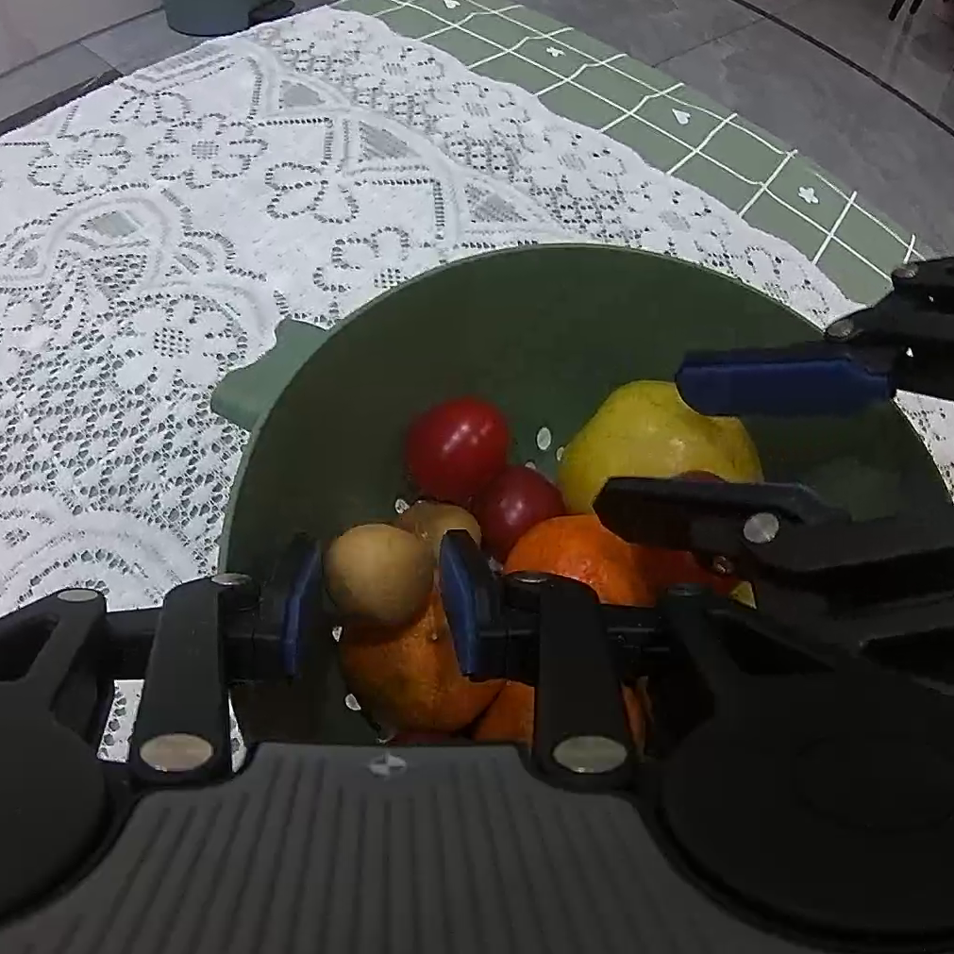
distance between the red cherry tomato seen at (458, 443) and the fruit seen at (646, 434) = 5.5 cm
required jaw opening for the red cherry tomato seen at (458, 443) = 3.3 cm
